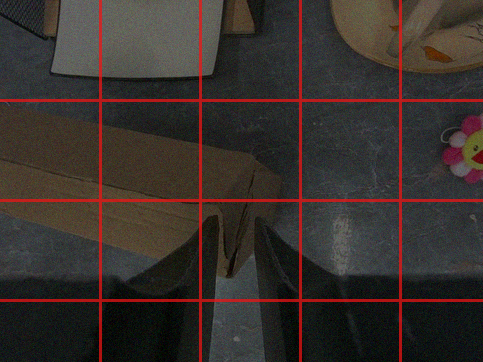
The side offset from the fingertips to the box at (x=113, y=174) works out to 6.4 cm to the left.
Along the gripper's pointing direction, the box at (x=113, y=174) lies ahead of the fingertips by 2.1 cm.
